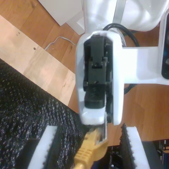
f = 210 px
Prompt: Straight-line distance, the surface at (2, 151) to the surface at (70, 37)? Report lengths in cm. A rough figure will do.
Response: 175 centimeters

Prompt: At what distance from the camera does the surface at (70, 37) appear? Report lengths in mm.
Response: 2084 millimeters

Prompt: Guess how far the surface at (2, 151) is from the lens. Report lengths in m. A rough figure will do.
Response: 0.44 meters

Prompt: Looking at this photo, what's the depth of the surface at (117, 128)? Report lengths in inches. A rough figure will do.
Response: 84 inches

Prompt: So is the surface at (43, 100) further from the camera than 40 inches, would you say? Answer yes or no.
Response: No

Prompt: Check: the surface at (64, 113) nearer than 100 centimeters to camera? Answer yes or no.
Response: Yes

